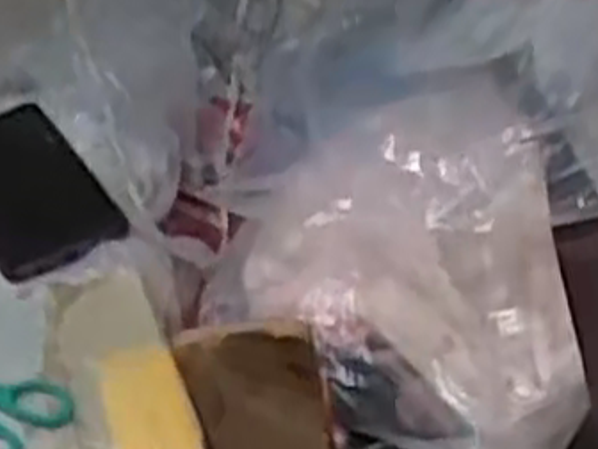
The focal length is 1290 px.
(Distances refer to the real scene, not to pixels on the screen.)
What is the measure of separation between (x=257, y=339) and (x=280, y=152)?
25.0 cm

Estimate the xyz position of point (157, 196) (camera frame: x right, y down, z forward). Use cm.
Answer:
(-9.2, -1.8, 84.9)

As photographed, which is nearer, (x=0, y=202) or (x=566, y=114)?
(x=566, y=114)

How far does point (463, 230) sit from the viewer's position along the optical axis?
2.478 ft

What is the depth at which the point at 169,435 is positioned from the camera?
2.016ft

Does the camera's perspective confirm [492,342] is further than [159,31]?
No

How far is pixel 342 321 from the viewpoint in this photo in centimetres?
76.7

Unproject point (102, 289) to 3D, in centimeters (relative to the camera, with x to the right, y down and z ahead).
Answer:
(-10.8, 3.6, 71.9)

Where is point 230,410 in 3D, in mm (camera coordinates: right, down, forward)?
(-38, 104, 724)

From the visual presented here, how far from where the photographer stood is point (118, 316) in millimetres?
712

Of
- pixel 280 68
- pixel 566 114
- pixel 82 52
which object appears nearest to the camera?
pixel 566 114

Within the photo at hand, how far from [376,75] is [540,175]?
0.235 meters

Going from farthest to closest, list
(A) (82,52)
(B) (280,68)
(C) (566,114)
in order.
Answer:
(B) (280,68) > (A) (82,52) > (C) (566,114)

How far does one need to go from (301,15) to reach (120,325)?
1.021ft

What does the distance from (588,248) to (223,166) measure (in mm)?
304

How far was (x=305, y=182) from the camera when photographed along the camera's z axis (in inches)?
32.74

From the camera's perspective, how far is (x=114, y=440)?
0.610m

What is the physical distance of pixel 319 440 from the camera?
0.742 m

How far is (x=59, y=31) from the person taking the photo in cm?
83.8

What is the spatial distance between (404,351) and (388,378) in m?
0.025

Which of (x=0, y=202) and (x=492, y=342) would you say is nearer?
(x=492, y=342)

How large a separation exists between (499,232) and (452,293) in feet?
0.167

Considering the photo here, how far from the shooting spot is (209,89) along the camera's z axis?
0.937 meters
